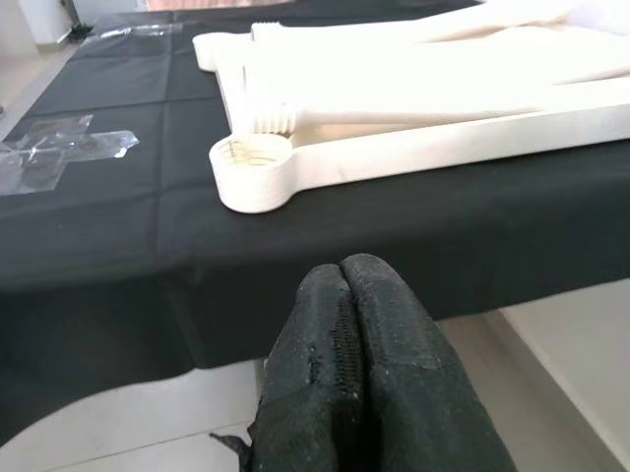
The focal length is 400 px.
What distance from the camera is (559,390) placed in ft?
2.884

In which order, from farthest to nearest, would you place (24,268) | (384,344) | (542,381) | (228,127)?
(542,381) → (228,127) → (24,268) → (384,344)

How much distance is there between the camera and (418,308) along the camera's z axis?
2.88 inches

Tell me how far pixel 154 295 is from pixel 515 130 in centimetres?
28.3

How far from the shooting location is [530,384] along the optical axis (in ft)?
3.070

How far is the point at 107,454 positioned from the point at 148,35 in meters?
0.824

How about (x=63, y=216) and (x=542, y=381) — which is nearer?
(x=63, y=216)

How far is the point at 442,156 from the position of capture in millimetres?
302

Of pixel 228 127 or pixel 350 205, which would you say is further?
pixel 228 127

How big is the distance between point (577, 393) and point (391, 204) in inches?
32.31

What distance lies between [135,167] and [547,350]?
0.935m

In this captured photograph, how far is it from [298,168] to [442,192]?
0.106m

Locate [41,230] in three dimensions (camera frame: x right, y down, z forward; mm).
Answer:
(-185, -4, 267)

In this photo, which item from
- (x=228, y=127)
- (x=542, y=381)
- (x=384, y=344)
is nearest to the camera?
(x=384, y=344)

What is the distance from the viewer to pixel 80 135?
37.2cm

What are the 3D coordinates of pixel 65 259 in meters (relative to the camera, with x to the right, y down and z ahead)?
(-0.157, 0.014, 0.247)

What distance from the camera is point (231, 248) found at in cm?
25.1

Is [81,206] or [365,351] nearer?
[365,351]

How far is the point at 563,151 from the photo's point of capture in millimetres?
333

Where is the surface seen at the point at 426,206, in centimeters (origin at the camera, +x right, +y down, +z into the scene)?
(7.6, -2.1, 28.2)

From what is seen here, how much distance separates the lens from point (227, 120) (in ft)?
1.291

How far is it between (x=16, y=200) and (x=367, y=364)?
1.080ft

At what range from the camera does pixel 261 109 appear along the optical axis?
26.7cm
